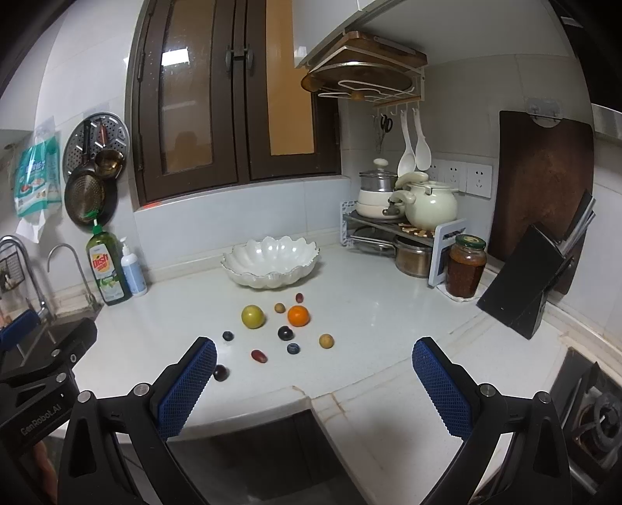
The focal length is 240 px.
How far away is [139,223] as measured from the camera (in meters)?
0.620

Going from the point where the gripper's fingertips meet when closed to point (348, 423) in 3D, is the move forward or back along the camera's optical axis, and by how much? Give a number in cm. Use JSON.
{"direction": "forward", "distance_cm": 15.0}

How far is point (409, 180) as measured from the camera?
0.597 metres

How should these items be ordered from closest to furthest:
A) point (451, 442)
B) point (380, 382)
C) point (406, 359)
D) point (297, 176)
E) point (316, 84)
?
point (451, 442)
point (380, 382)
point (406, 359)
point (316, 84)
point (297, 176)

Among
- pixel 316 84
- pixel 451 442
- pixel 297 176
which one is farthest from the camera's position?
pixel 297 176

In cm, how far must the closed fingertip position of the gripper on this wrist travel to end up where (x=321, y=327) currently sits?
36.1

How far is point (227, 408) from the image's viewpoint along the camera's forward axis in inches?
11.92

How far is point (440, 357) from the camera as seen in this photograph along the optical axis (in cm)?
8.5

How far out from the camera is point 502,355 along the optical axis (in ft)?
1.107

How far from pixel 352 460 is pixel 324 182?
0.814 metres

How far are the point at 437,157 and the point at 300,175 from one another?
1.625 ft

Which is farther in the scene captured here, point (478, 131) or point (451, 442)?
point (478, 131)

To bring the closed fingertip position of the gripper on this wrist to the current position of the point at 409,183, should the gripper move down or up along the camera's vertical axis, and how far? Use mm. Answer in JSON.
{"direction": "up", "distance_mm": 276}

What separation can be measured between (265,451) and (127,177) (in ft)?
2.694

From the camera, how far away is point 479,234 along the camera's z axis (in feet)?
1.868

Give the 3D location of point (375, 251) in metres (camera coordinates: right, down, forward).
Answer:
(0.219, -0.055, 0.836)

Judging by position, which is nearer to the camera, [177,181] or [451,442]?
[451,442]

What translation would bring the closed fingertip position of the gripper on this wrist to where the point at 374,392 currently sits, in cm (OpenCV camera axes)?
(9.2, 15.5, 19.5)

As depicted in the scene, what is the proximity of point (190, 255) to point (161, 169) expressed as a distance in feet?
1.051

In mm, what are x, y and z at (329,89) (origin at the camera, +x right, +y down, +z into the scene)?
(44, -526, 566)

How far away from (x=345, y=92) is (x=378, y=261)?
545 millimetres

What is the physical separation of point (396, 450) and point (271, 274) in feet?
1.473

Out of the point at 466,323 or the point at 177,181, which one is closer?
the point at 466,323

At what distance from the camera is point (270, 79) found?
2.180ft

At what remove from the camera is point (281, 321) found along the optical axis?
0.504 m

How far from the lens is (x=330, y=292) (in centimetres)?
60.5

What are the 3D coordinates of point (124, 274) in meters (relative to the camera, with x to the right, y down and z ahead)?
(-0.591, 0.022, 0.574)
